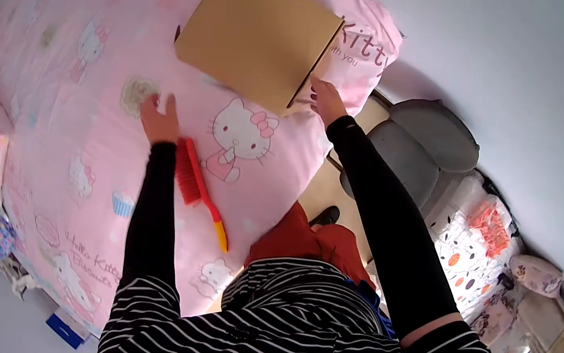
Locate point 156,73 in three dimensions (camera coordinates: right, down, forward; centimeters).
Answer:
(-33.4, -27.9, 56.3)

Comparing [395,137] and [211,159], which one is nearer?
[211,159]

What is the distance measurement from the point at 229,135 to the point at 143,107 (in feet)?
0.76

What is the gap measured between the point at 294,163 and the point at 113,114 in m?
0.55

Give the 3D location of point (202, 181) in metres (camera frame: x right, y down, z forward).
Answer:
(-0.218, 0.014, 0.650)

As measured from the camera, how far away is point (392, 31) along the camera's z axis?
521mm

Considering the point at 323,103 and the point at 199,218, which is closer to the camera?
the point at 323,103

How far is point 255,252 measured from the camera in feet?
1.98

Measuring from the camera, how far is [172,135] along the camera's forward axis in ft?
1.52

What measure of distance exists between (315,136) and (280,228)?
0.855 ft

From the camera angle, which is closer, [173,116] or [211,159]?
[173,116]

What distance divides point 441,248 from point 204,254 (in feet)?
3.61

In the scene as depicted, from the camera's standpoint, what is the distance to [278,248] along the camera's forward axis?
58.9 centimetres

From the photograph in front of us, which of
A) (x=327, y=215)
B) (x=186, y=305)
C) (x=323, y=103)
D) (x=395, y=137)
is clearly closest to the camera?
(x=323, y=103)

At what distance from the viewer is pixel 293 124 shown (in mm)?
609

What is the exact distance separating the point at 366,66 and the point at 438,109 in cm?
32.3

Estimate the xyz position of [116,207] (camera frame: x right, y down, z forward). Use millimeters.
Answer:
(-530, 105, 663)

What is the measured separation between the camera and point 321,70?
1.848 ft

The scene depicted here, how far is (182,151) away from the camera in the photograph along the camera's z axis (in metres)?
0.60

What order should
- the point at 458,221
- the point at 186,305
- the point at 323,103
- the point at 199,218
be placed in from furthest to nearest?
the point at 458,221, the point at 186,305, the point at 199,218, the point at 323,103

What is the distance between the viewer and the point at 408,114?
30.78 inches

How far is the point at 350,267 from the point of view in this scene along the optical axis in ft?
1.93

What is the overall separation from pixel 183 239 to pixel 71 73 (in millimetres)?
689
